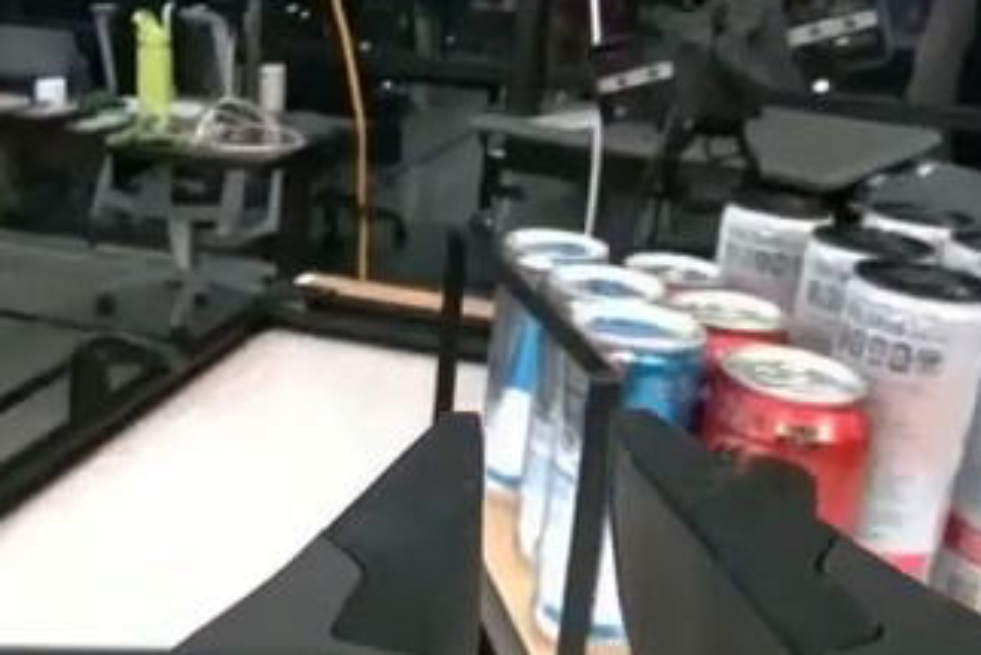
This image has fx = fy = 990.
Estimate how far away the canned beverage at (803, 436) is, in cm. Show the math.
True size ≈ 5.7 cm
Edge pixels: (706, 417), (867, 450)
Size in pixels = sqrt((867 - 706)^2 + (450 - 417)^2) = 164 px
Depth = focal length * true size / size in pixels = 990 * 5.7 / 164 = 34.4 cm
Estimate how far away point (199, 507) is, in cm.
55.9
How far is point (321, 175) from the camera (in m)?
2.558
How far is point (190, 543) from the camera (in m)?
0.525
